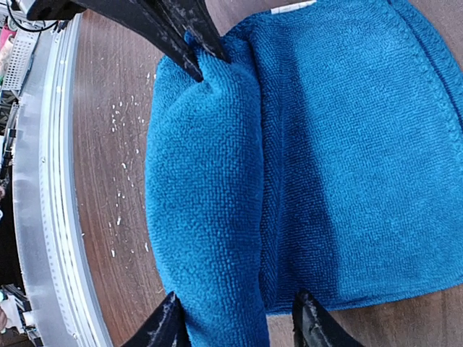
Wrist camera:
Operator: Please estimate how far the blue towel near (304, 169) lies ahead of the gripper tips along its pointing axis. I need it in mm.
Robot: 30
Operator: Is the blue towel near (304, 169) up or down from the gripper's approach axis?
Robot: up
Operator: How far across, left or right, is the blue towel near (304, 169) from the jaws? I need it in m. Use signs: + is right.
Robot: 0.028
